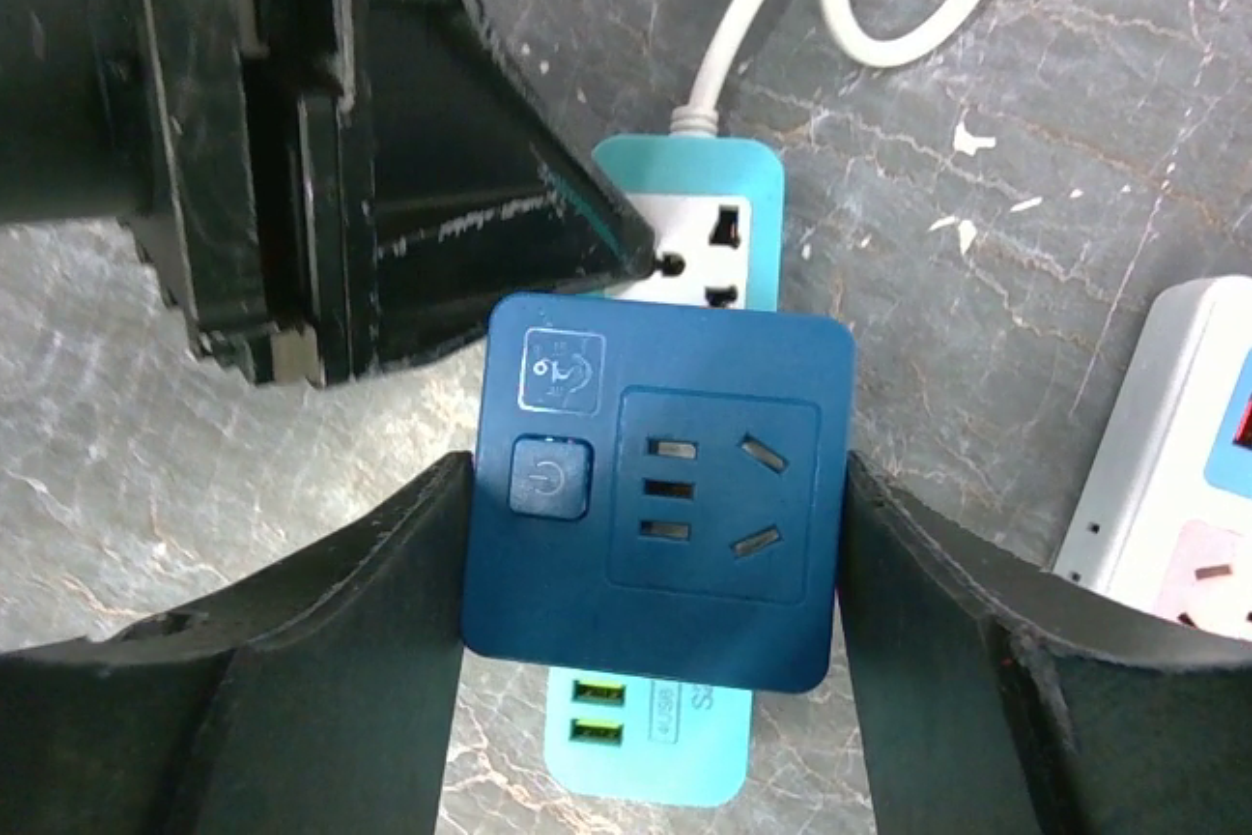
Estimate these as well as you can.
Towing the blue cube socket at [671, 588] and the teal power strip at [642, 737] away from the lens together, is the teal power strip the trailing one?
[A] no
[B] yes
[A] no
If the teal power strip and the blue cube socket were towed in a line straight toward the camera, would the blue cube socket be in front?
[A] no
[B] yes
[B] yes
With scissors working down from the picture's top, which of the blue cube socket or the teal power strip do they reach first?
[A] the teal power strip
[B] the blue cube socket
[B] the blue cube socket
